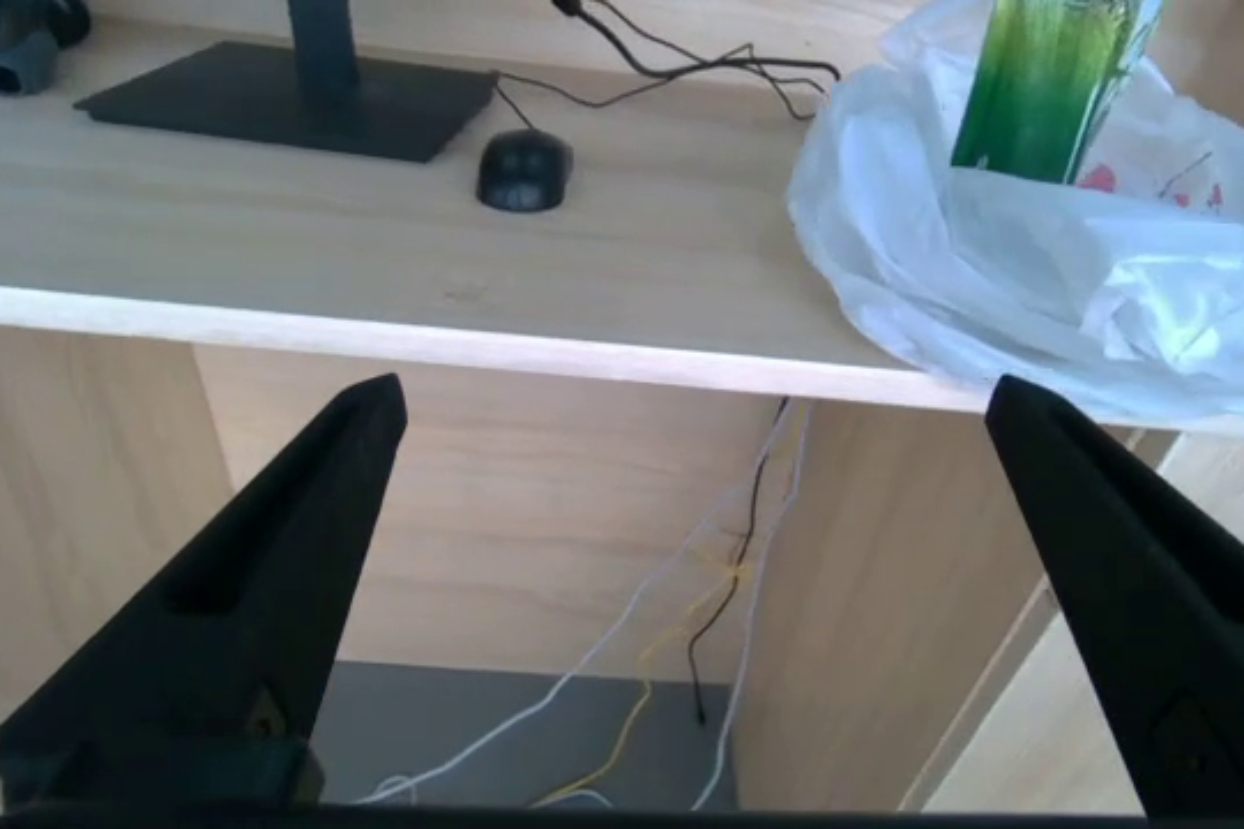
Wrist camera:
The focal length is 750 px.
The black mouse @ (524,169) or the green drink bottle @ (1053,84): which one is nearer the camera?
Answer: The green drink bottle.
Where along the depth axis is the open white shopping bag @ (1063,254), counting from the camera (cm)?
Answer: 25.0 cm.
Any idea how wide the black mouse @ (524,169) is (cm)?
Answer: 4.8 cm.
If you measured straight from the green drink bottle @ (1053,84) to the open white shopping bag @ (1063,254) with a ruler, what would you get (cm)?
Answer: 11.7 cm.
